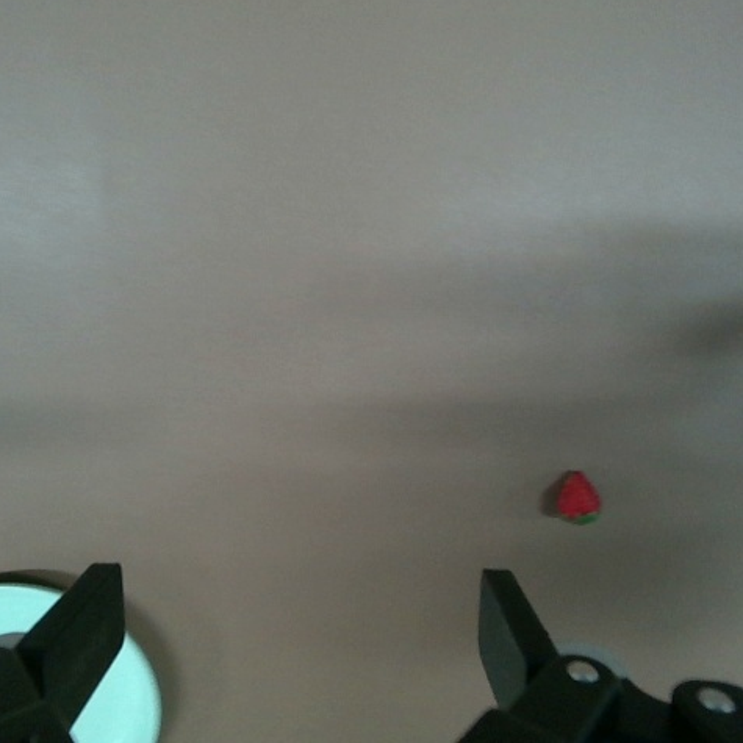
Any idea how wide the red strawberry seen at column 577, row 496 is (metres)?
0.028 metres.
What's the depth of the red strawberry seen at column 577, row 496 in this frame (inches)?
17.4 inches.
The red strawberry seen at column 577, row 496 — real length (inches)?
1.6 inches.
